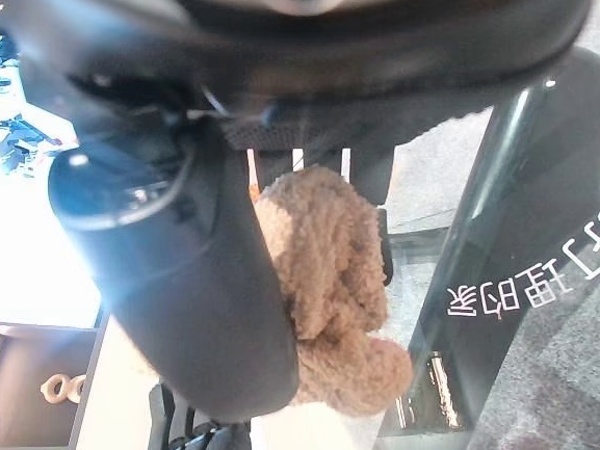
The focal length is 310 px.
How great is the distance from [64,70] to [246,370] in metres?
0.059

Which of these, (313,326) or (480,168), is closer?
(313,326)

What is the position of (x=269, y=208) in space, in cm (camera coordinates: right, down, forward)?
(-0.7, -0.4, 7.6)

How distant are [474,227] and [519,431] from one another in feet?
0.453

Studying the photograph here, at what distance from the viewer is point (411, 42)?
0.046 meters

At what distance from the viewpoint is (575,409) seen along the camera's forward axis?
17.3cm

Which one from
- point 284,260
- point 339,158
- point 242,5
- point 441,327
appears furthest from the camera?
point 441,327

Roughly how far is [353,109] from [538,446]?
0.246 meters

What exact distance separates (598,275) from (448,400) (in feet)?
0.468

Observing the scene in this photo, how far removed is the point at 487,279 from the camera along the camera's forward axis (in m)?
0.229

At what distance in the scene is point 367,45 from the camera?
0.045m

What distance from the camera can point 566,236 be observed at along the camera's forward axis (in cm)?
19.0

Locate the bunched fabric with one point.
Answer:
(336, 287)

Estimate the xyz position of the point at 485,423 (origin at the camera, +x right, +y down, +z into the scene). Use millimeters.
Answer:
(133, 142, 223)

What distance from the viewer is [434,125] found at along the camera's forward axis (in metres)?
0.065

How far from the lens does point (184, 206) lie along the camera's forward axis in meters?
0.045

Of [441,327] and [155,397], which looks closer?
[155,397]

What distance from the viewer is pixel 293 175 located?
3.23 inches
